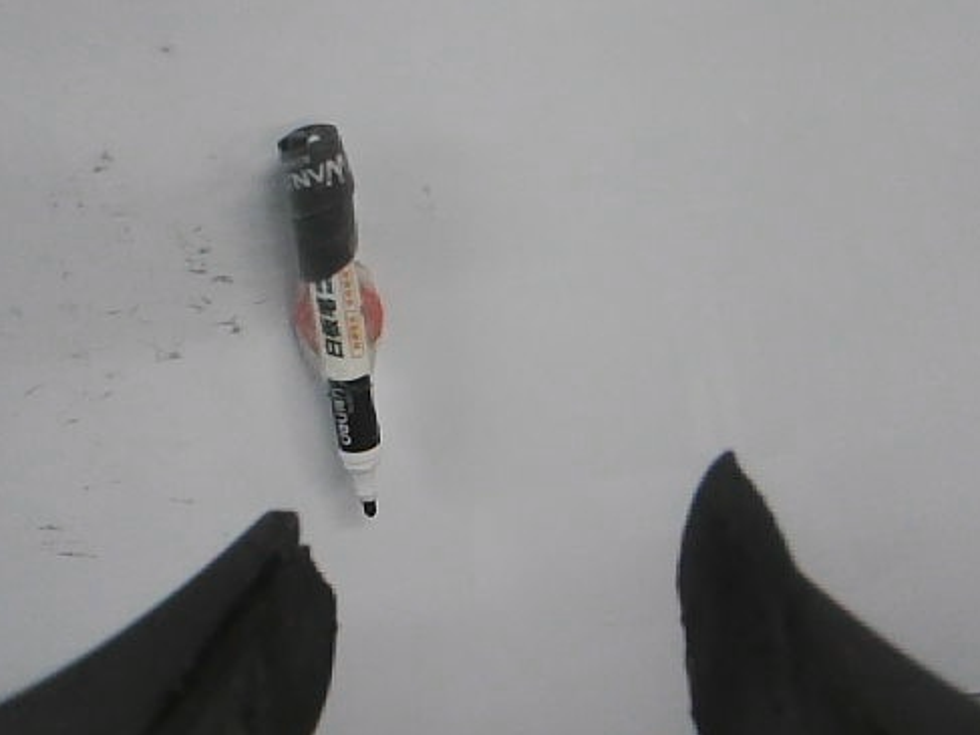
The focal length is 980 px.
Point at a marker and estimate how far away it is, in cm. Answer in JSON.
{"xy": [339, 305], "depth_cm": 31.2}
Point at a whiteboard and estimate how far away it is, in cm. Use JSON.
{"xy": [791, 194], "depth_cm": 35.1}
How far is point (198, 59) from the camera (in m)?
0.301
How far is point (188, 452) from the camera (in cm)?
35.3
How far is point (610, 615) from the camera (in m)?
0.414
